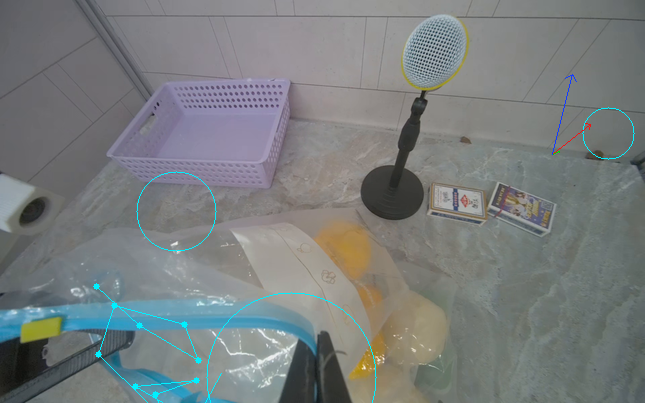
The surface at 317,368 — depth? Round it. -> Around 7 cm
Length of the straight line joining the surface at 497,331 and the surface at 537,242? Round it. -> Around 17 cm
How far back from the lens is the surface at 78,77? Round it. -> Around 56 cm
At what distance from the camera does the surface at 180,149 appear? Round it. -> Around 58 cm
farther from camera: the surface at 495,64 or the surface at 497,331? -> The surface at 495,64
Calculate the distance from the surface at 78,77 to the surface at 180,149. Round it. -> Around 29 cm
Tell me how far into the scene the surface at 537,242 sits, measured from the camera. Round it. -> Around 37 cm
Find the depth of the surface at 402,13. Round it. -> Around 38 cm
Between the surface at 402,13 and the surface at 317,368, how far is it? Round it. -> Around 50 cm
